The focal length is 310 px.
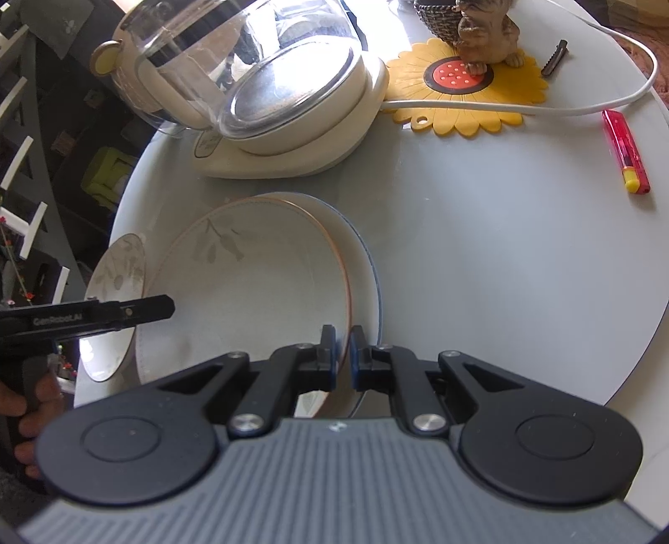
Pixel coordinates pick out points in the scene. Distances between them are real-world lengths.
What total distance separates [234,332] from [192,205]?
20.8 centimetres

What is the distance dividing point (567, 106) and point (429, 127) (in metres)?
0.13

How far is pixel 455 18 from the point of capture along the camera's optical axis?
0.711 ft

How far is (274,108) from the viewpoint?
0.23 m

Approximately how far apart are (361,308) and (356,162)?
151 mm

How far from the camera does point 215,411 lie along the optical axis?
0.07 metres

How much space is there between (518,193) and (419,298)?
10.4 centimetres

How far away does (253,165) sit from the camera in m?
0.26

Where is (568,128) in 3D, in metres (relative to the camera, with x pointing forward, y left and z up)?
(0.187, -0.188, 0.108)

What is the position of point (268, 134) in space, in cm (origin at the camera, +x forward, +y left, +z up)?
(23.0, 5.8, 10.1)

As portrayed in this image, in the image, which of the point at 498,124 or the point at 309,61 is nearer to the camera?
the point at 498,124

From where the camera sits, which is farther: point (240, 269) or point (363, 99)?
point (363, 99)

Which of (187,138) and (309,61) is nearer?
(309,61)

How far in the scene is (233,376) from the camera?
0.261 ft

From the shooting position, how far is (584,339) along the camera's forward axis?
13.7 centimetres

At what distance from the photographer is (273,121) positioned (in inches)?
8.83

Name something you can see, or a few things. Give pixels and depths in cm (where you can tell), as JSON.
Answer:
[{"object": "red lighter", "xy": [625, 151]}, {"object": "dark hair clip", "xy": [554, 62], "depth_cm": 21.0}, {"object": "white cable", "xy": [586, 109]}, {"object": "yellow sunflower mat", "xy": [472, 92], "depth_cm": 23.5}, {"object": "blue-rimmed plate", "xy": [368, 268], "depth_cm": 15.7}]

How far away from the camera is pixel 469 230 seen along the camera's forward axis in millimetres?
194
